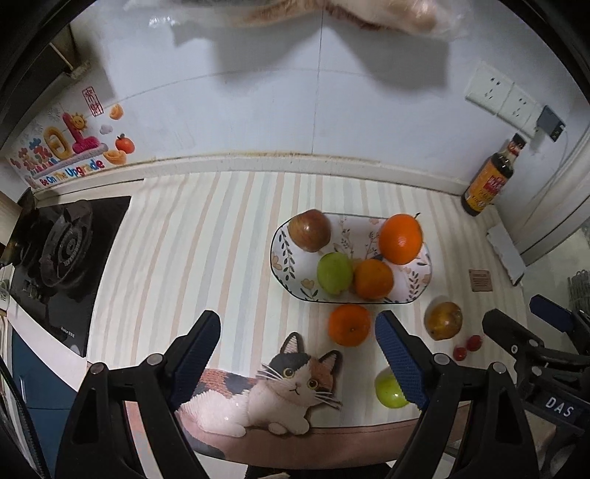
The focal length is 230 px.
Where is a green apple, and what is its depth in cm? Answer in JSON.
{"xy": [335, 266], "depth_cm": 30.9}
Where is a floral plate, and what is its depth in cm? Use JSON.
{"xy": [355, 235], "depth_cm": 38.9}
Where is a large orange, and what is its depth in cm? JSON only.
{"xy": [400, 235], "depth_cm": 31.7}
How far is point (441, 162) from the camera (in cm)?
39.9
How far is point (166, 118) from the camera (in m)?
0.337
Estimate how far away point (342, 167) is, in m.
0.441
